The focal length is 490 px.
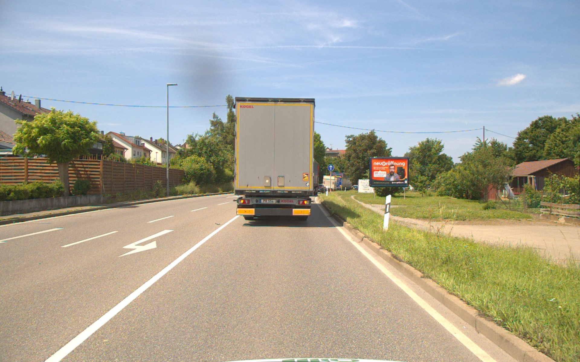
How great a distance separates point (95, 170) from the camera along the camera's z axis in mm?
25250

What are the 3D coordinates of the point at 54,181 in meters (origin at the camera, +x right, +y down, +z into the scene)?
(-10.65, 0.15, 21.65)

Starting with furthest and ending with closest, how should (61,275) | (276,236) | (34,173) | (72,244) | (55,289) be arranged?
(34,173), (276,236), (72,244), (61,275), (55,289)

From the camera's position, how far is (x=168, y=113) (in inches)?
1443

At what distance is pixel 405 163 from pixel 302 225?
3438cm

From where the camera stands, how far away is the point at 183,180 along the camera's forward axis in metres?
43.4

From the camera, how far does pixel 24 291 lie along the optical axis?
6417mm

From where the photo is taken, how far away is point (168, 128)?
36680 millimetres

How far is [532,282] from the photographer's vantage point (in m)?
5.94

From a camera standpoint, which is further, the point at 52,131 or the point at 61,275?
the point at 52,131

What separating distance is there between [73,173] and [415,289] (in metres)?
22.6

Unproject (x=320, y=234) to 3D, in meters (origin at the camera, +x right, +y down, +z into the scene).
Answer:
(0.70, 1.50, 13.44)

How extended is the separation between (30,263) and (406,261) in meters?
6.56

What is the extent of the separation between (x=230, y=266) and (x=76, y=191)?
17676 mm

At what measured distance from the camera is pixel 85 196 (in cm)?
2359

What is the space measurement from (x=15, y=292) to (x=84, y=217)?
1219 cm

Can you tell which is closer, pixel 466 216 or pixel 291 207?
pixel 291 207

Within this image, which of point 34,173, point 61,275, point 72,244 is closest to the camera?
point 61,275

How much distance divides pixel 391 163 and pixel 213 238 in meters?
37.9

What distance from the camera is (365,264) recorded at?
8817mm

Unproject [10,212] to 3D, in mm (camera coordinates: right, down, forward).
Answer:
(-10278, 1189, 17625)

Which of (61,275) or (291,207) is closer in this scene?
(61,275)

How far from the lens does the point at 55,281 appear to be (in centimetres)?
706
